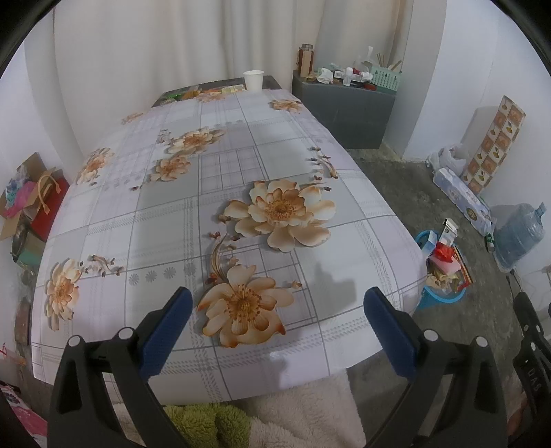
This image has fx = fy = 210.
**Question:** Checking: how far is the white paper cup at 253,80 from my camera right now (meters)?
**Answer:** Its depth is about 0.605m.

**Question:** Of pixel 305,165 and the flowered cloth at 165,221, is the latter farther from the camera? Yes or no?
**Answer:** no

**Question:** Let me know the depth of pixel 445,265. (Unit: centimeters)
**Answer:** Depth: 44.0cm.

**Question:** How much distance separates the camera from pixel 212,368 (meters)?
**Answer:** 0.157m or so.

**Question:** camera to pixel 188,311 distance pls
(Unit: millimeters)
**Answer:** That's 100mm.

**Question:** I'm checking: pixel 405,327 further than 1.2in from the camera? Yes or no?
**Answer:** yes

